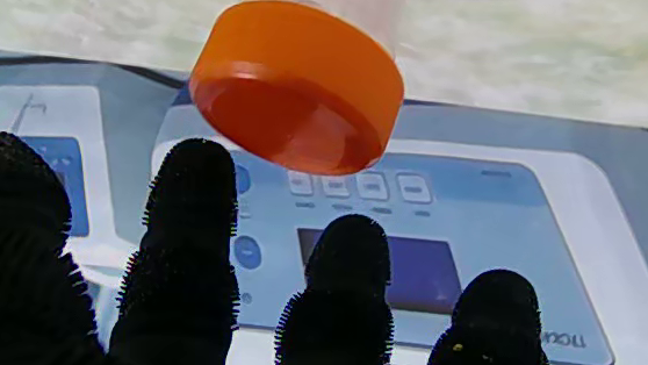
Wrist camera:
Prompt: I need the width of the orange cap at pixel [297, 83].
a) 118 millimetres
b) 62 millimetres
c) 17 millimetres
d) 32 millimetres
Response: d

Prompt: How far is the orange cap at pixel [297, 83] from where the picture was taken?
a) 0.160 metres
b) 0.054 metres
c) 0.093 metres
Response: c

